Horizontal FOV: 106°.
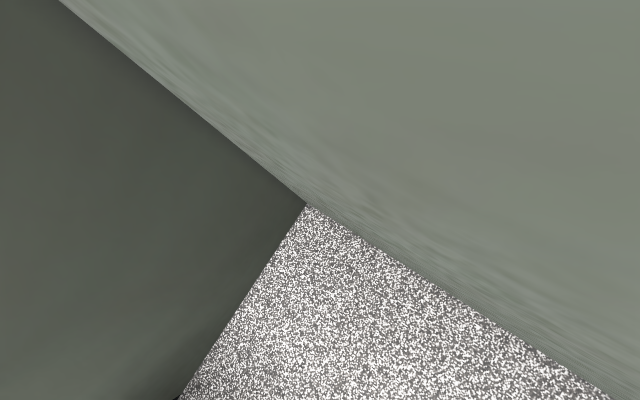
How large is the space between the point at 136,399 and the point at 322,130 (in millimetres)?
1380

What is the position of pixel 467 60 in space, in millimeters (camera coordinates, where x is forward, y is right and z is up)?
(62, 37, 35)

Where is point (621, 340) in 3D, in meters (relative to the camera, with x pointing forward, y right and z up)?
(0.202, 0.248, -0.115)

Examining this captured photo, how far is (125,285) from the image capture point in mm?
639

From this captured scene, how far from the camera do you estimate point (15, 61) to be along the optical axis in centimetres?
31.0

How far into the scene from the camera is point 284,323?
4.295ft

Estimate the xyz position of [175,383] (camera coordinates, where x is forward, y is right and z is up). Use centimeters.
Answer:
(120.8, -71.1, -90.3)

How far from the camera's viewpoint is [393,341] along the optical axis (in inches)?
46.42

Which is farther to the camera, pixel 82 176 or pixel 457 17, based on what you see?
pixel 82 176

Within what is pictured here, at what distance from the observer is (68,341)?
0.58 m

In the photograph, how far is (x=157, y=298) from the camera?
30.32 inches

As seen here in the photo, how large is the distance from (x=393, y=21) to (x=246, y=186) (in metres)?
0.84

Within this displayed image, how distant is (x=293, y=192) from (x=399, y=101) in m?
1.12

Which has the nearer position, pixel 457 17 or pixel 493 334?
pixel 457 17

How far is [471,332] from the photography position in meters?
1.12

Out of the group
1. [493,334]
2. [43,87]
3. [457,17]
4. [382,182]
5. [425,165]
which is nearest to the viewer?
[457,17]

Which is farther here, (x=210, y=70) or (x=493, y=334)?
(x=493, y=334)

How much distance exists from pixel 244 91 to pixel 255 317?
1399mm

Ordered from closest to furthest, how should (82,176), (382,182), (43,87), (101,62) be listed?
1. (382,182)
2. (43,87)
3. (101,62)
4. (82,176)

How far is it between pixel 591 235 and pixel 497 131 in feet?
0.22

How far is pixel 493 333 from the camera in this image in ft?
3.61

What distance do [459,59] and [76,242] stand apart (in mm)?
676

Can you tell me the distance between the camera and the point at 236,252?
40.91 inches
